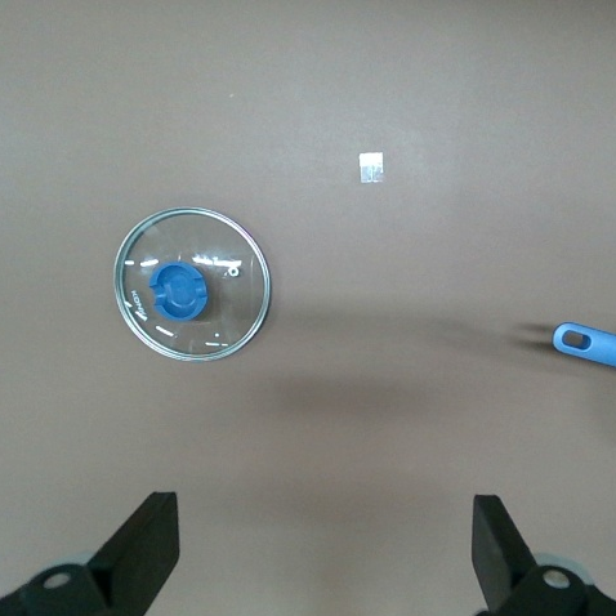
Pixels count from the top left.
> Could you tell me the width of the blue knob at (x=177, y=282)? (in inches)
2.1 in.
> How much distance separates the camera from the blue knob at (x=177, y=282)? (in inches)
20.1 in.
